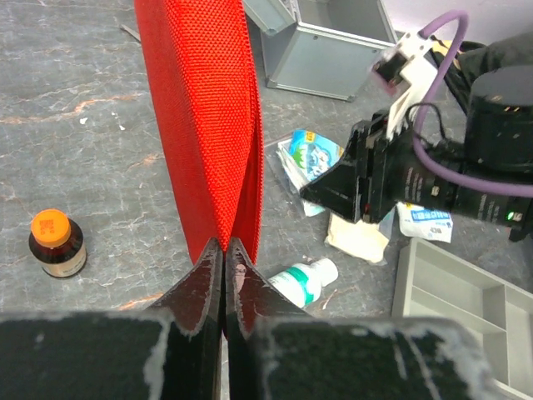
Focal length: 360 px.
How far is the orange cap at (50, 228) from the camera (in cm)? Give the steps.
Actual size ≈ 3.2 cm
Edges: (42, 211), (59, 245)
Size in pixels = √((59 − 42)² + (245 − 211)²) = 38 px
Depth = focal length × actual size / size in pixels = 360 × 3.2 / 38 = 30.3 cm
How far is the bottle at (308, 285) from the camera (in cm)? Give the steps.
Actual size ≈ 4.4 cm
Edges: (296, 264), (317, 299)
Size in pixels = √((317 − 296)² + (299 − 264)²) = 41 px
Depth = focal length × actual size / size in pixels = 360 × 4.4 / 41 = 38.6 cm
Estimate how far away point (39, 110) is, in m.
0.441
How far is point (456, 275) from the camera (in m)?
0.505
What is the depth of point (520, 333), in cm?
49.6
